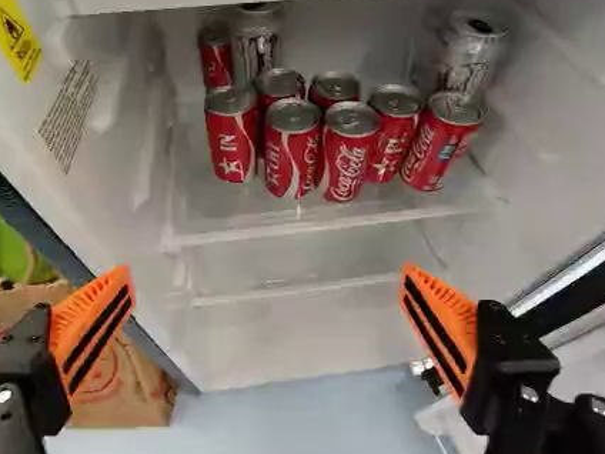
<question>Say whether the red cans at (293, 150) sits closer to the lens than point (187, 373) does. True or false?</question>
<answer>True</answer>
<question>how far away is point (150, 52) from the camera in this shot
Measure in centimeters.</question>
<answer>36.2 centimeters</answer>
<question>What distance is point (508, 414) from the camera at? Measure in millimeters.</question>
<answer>111 millimeters</answer>
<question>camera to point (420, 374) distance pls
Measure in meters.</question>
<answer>0.679 meters</answer>
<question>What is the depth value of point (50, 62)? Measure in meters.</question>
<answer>0.157 meters</answer>
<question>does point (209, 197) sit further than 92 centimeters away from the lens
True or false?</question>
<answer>False</answer>
